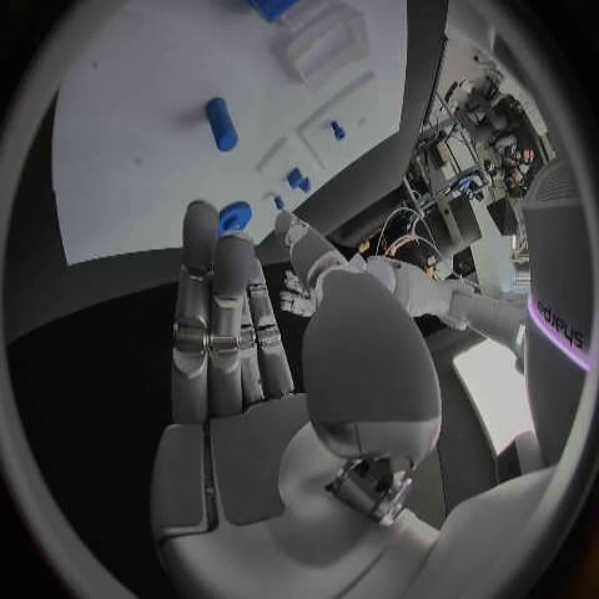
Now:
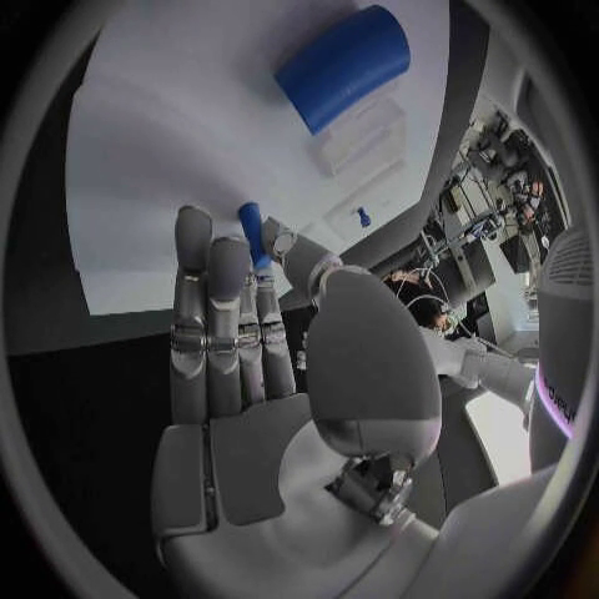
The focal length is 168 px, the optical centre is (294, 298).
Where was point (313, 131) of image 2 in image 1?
[269, 18]
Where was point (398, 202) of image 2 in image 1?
[375, 125]
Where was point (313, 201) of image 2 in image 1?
[284, 109]
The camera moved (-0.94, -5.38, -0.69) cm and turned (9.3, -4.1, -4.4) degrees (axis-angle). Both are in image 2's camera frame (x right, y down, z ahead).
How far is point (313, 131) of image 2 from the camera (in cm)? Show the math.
Match in image 1: (269, 18)
Lens distortion: too large to triangulate
Depth ≈ 6.4 cm
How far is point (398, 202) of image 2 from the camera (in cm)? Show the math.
Match in image 1: (375, 125)
Lens distortion: too large to triangulate
Depth ≈ 22.9 cm
